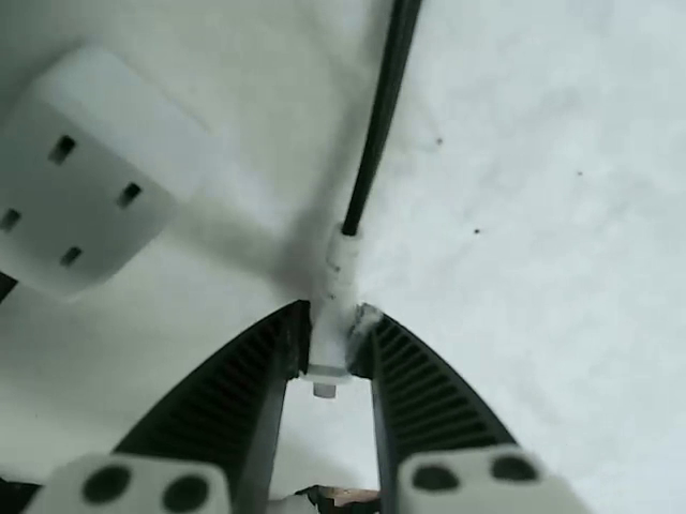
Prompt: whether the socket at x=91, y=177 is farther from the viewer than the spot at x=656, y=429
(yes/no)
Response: no

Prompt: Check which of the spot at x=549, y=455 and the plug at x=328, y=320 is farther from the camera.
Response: the spot at x=549, y=455

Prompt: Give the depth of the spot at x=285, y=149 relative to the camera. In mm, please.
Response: 101 mm

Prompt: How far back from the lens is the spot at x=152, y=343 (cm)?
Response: 14.5 cm

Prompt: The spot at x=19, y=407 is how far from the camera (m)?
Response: 0.172 m

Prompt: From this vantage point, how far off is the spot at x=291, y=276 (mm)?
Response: 125 mm

